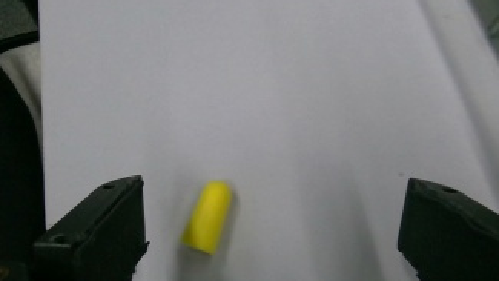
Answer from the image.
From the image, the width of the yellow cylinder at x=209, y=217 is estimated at 1 cm.
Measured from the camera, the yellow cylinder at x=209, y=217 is 11 cm away.
